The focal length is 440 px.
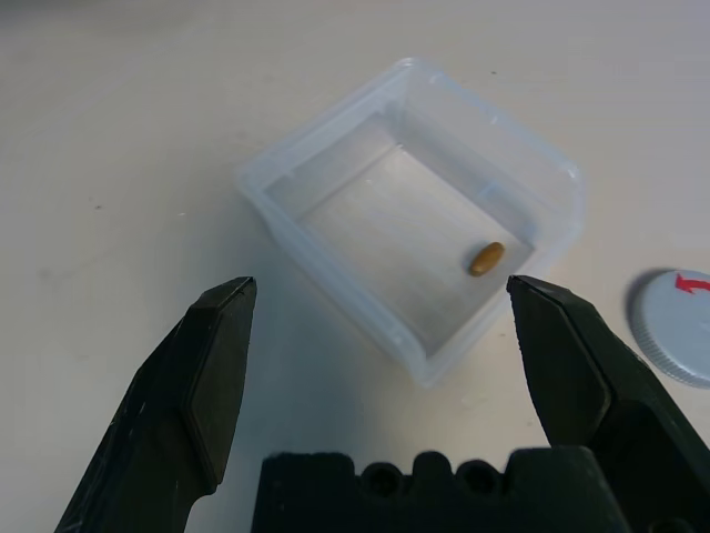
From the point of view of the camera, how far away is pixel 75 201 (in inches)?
8.98

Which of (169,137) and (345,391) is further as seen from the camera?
(169,137)

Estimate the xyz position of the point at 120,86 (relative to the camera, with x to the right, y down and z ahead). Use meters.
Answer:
(-0.142, -0.112, 0.269)

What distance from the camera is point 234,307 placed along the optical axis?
0.343 ft

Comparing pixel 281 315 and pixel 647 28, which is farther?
pixel 647 28

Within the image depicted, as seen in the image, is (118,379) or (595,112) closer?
(118,379)

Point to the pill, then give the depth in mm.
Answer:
[487,259], 205 mm

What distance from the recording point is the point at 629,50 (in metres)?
0.281

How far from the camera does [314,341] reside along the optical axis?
193mm

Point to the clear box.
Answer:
(334, 250)

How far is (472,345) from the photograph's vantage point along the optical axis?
0.631 ft

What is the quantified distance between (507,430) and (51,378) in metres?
0.193

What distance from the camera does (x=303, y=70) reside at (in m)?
0.274

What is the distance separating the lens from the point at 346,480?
0.061m

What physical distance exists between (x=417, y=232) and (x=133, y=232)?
14.3 cm

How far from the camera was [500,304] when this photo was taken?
20.1cm

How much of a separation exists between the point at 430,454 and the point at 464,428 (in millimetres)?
121

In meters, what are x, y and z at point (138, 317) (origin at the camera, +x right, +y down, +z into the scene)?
(-0.096, 0.023, 0.198)

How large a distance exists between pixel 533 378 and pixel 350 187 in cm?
14.8
